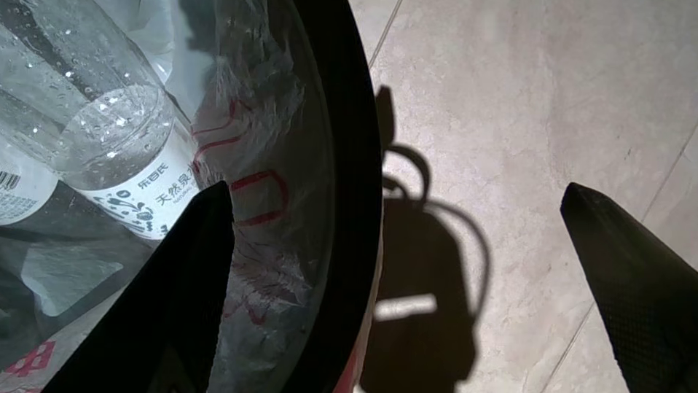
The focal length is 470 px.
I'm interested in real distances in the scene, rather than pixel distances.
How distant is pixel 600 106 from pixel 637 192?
0.311 ft

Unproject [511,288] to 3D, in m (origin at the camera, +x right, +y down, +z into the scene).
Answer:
(0.158, 0.089, 0.444)

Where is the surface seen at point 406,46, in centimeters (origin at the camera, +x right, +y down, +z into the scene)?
(4.7, -12.4, 39.0)

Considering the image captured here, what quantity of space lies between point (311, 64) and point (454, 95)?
31.7cm

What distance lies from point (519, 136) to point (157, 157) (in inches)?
12.33

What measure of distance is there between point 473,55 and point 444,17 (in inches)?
1.58

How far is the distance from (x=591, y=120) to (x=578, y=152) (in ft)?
0.098

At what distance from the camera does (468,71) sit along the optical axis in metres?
0.397

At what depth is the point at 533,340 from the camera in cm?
45.9

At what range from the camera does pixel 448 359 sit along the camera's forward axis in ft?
1.485

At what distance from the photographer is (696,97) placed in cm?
42.3

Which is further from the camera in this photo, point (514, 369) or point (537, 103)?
point (514, 369)

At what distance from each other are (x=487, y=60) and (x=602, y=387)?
36.4 centimetres

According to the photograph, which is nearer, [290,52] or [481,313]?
[290,52]

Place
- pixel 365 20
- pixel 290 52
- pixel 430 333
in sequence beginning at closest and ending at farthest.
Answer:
pixel 290 52
pixel 365 20
pixel 430 333

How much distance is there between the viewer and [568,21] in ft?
1.303

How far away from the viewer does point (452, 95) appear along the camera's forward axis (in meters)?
0.401

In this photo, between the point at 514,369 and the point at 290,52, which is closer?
the point at 290,52

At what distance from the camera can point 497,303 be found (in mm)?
446

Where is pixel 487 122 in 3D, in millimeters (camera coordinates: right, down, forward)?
(122, -64, 408)

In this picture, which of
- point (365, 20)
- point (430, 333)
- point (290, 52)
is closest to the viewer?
point (290, 52)

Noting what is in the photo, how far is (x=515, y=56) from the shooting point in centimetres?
39.9

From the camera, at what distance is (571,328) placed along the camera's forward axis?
0.461 m
